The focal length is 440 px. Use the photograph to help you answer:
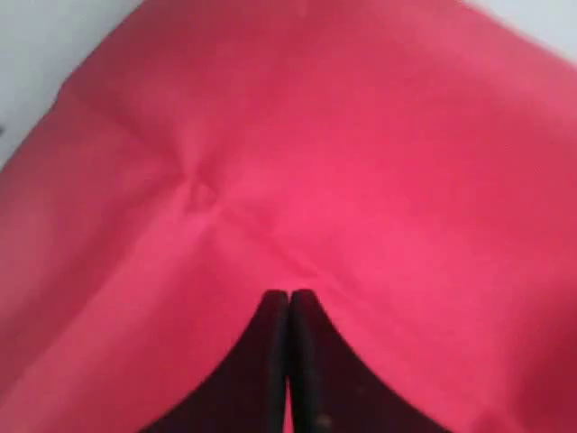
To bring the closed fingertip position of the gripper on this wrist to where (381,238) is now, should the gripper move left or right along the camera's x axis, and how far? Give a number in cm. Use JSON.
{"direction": "right", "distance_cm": 4.0}

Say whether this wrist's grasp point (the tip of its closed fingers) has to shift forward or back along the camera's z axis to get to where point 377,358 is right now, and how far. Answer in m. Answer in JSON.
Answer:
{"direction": "forward", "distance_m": 0.067}

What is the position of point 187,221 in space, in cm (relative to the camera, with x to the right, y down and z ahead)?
(-4.6, 1.1, 20.4)

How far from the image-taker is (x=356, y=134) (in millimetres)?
199

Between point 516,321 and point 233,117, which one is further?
point 233,117

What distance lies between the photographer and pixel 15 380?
204 millimetres

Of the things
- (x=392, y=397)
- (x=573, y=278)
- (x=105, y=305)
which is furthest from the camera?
(x=105, y=305)

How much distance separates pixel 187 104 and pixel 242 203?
0.055 meters

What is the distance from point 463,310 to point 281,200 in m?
0.089

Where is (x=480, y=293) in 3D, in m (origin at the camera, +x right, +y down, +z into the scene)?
(0.080, 0.039, 0.185)

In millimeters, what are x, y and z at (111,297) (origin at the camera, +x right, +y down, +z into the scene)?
(-80, 45, 204)

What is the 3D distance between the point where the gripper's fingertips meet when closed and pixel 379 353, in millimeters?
83

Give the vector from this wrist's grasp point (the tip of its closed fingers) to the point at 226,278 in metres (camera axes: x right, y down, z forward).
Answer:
(-0.028, 0.002, 0.079)

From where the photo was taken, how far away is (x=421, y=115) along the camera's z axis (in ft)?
0.644

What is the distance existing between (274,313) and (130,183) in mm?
137

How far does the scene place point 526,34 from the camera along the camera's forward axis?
198 millimetres

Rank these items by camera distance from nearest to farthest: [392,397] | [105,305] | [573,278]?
[392,397] → [573,278] → [105,305]

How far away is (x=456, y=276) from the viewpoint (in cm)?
18.7

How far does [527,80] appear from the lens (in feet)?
0.632

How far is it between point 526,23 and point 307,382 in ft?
0.639

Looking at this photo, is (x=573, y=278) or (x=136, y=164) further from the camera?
(x=136, y=164)

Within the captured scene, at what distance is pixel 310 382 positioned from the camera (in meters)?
0.075

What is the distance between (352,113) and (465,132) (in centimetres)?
4.9

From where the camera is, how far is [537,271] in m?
0.183

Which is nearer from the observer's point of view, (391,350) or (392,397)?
(392,397)

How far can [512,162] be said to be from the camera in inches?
7.45

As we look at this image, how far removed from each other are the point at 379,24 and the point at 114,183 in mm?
144
